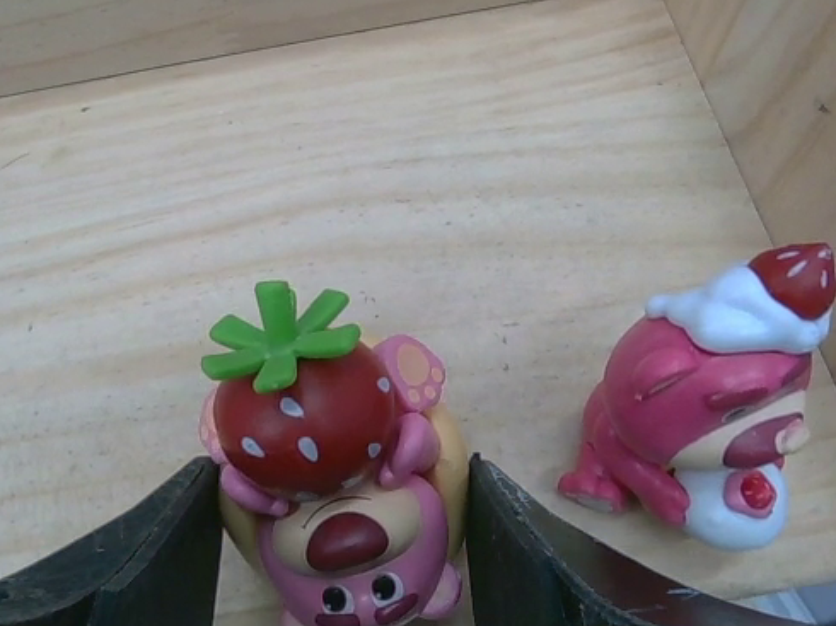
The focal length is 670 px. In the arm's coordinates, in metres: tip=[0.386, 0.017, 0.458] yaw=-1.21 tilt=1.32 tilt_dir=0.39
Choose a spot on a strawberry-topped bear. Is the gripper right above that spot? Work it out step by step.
Strawberry-topped bear: at (313, 415)
Where the gripper would land: (345, 473)
Offset right in the picture ≈ 0.000 m
Offset up in the picture ≈ -0.004 m
Picture right, in the arm's axes = (cos(yaw), sin(yaw)) = (cos(-1.21), sin(-1.21)) = (0.353, -0.936)
Picture up, in the arm's axes = (-sin(yaw), cos(yaw)) = (0.936, 0.353)
Move = offset right · picture right + offset up · picture up = 0.000 · (0.353, -0.936) + (-0.004) · (0.936, 0.353) = (-0.004, -0.001) m
New position = tip + move = (0.386, 0.017) + (-0.004, -0.001) = (0.382, 0.016) m
Length of the move = √((-0.004)² + (-0.001)²) = 0.004 m
Lined up (within 0.02 m)? 0.004 < 0.02, so yes
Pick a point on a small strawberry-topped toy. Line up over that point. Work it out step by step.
Small strawberry-topped toy: at (696, 408)
Where the gripper would land: (345, 473)
Offset right in the picture ≈ 0.064 m
Offset up in the picture ≈ -0.003 m
Picture right, in the arm's axes = (cos(yaw), sin(yaw)) = (cos(-1.21), sin(-1.21)) = (0.353, -0.936)
Picture up, in the arm's axes = (-sin(yaw), cos(yaw)) = (0.936, 0.353)
Move = offset right · picture right + offset up · picture up = 0.064 · (0.353, -0.936) + (-0.003) · (0.936, 0.353) = (0.020, -0.061) m
New position = tip + move = (0.386, 0.017) + (0.020, -0.061) = (0.406, -0.044) m
Length of the move = √(0.020² + (-0.061)²) = 0.064 m
Lined up already (within 0.02 m)? 0.064 ≥ 0.02, so no
